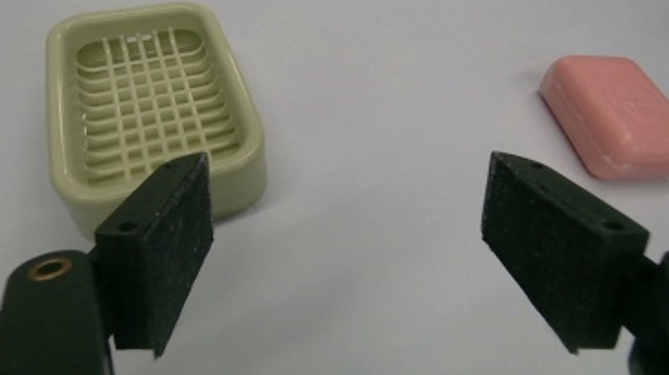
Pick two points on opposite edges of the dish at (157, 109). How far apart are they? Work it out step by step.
Actual span ≈ 8.4 cm
Opposite edges: (49, 133), (252, 101)
Span in the image = √((252 - 49)² + (133 - 101)²) = 206 px
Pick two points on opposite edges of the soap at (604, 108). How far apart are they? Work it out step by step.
Actual span ≈ 8.2 cm
Opposite edges: (560, 59), (666, 176)
Span in the image = √((666 - 560)² + (176 - 59)²) = 158 px
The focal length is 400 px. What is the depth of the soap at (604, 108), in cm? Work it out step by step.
Distance from the camera = focal length · actual span / span in the image = 400 · 8.2 / 158 = 20.8 cm
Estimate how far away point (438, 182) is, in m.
0.203
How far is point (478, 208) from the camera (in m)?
0.196
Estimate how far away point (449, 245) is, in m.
0.182
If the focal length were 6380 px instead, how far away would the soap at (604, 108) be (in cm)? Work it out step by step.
Distance from the camera = focal length · actual span / span in the image = 6380 · 8.2 / 158 = 331.1 cm
